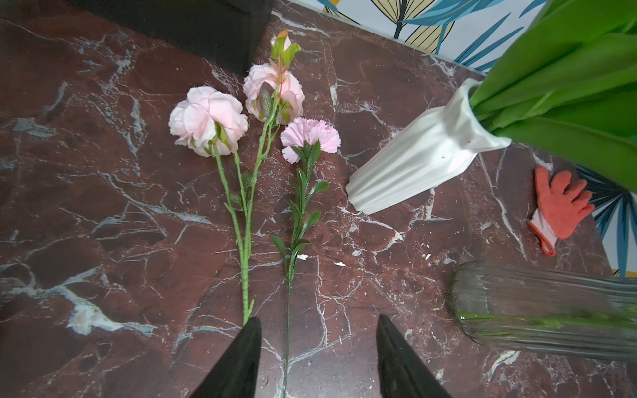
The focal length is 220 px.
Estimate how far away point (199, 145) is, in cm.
23.2
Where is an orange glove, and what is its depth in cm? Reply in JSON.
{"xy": [558, 206], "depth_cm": 46.3}
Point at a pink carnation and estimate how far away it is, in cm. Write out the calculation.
Pixel: (310, 138)
Endpoints: (282, 143), (336, 130)
Size in pixels = sqrt((336 - 282)^2 + (143 - 130)^2) = 56 px
Actual size ≈ 7.1 cm
Distance = focal length * actual size / size in pixels = 220 * 7.1 / 56 = 27.9 cm
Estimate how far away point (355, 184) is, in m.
0.288
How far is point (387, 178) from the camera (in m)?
0.233
